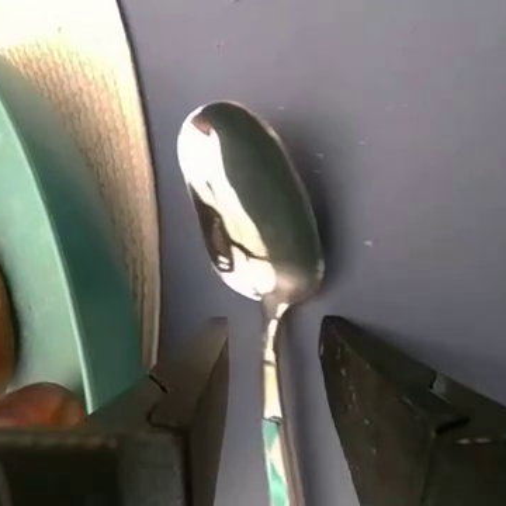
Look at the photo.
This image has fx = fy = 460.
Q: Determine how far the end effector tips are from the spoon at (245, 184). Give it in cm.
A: 4
